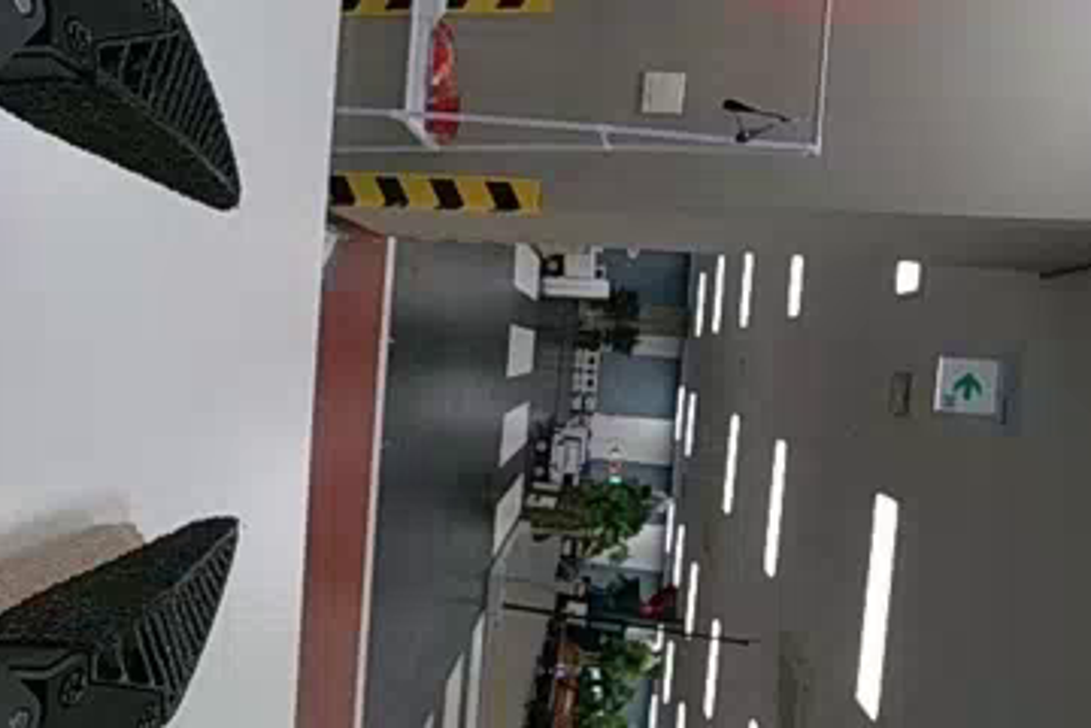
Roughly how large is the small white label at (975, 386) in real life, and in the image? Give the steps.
Physical span ≈ 23.8 cm
Opposite edges: (937, 386), (998, 386)
Apparent span = 998 - 937 = 61 px
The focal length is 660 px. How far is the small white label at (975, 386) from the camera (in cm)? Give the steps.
Distance = focal length * physical span / apparent span = 660 * 23.8 / 61 = 257.5 cm
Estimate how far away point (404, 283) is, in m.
3.517
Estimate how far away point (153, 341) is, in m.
0.406
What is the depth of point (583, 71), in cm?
206.3
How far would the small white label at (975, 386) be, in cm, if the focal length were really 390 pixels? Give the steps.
Distance = focal length * physical span / apparent span = 390 * 23.8 / 61 = 152.2 cm
